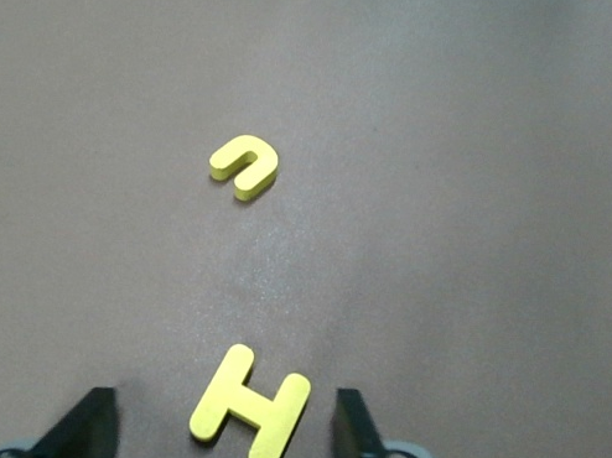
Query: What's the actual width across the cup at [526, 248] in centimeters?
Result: cup not found
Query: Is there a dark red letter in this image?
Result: no
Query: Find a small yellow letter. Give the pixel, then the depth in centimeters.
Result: [244, 166], 21 cm
